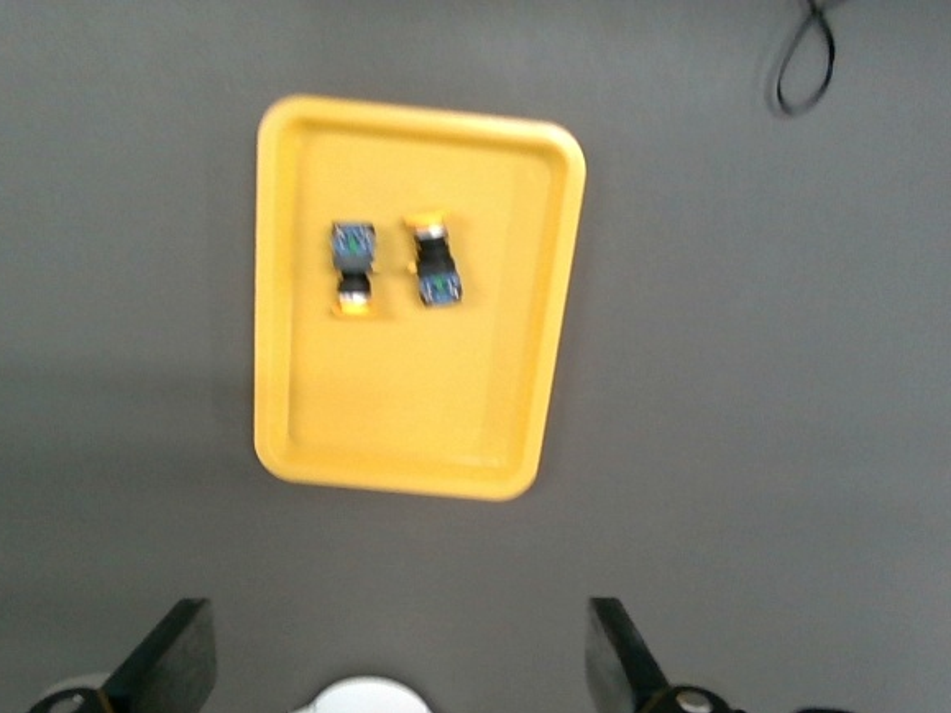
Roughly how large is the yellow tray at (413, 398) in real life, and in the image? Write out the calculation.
True size ≈ 33.4 cm
Opposite edges: (385, 487), (426, 110)
Size in the image = √((426 - 385)² + (487 - 110)²) = 379 px
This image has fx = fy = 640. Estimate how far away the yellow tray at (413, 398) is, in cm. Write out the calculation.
Depth = focal length × true size / size in the image = 640 × 33.4 / 379 = 56.4 cm
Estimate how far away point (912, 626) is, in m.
0.685
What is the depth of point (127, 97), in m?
0.525
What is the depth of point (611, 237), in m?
0.558
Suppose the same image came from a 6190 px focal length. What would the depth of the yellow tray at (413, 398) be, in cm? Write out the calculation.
Depth = focal length × true size / size in the image = 6190 × 33.4 / 379 = 545.5 cm
